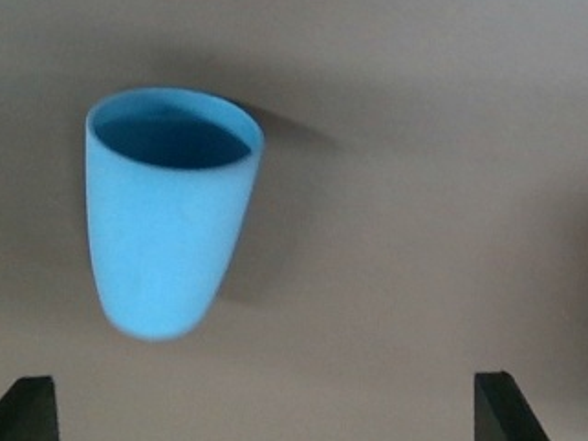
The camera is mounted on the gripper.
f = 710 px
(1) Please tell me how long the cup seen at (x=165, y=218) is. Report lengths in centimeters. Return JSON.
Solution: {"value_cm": 11.9}
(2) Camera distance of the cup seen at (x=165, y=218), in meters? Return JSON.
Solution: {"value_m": 0.298}
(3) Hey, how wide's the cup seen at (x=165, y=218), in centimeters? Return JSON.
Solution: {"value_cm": 7.0}
